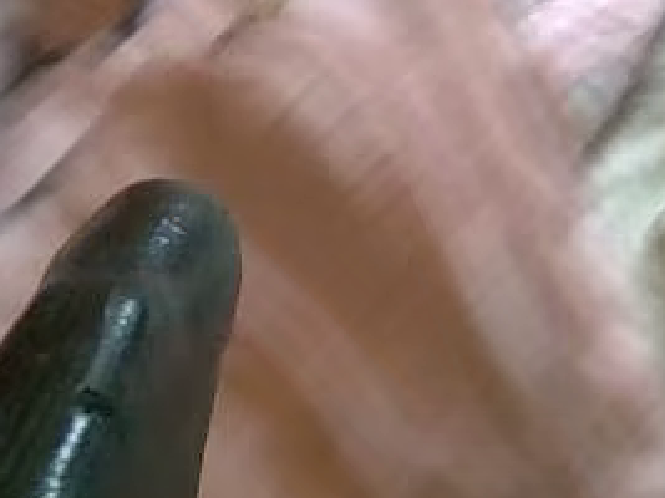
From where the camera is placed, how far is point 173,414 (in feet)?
0.255

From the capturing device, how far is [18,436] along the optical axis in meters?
0.064

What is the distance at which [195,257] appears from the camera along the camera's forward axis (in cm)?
9.1

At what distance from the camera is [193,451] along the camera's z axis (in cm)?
8.6

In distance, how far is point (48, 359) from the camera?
7.0cm

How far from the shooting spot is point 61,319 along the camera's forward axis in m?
0.074

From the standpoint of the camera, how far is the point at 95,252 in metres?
0.083

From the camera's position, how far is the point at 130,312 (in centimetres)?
7.6
